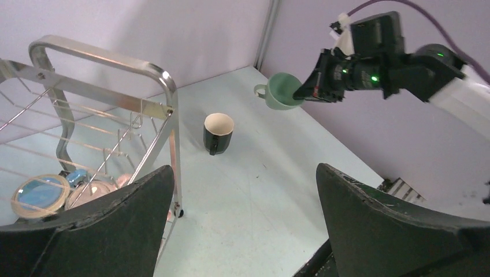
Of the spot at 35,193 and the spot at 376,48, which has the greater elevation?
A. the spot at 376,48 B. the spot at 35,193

A.

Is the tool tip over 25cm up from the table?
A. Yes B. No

A.

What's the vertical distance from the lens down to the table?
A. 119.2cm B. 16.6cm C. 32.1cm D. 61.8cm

D.

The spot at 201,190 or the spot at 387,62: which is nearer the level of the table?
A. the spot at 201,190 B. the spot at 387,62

A.

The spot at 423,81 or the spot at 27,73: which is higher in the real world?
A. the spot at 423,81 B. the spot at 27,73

A.

